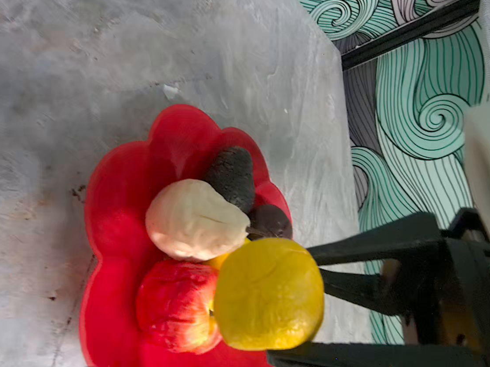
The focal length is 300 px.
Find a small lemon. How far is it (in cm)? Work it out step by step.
Position in the image: (269, 287)
Endpoints: (215, 294), (323, 294)
Apparent size = 323 − 215 = 108 px
Real size ≈ 4.7 cm
Depth = focal length × real size / apparent size = 300 × 4.7 / 108 = 13.1 cm
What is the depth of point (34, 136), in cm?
20.8
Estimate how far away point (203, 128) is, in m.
0.27
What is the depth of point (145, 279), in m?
0.23
